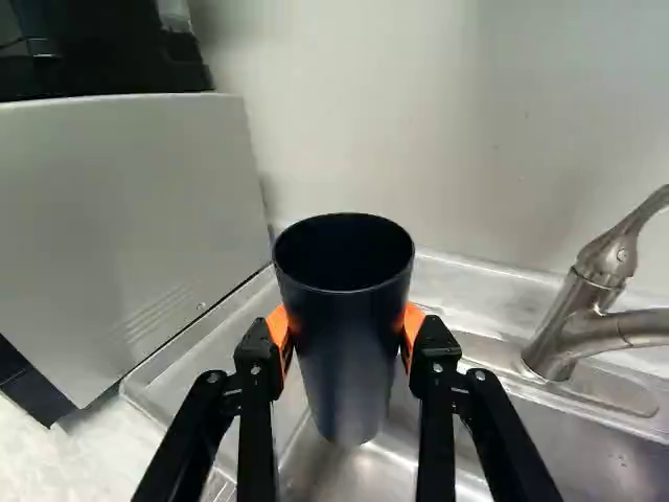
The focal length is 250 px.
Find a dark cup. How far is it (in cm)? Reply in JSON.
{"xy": [345, 264], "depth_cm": 19.2}
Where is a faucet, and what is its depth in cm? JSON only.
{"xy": [579, 328], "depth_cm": 26.1}
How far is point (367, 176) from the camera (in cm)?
41.4
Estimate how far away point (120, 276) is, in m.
0.277
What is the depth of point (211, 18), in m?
0.387
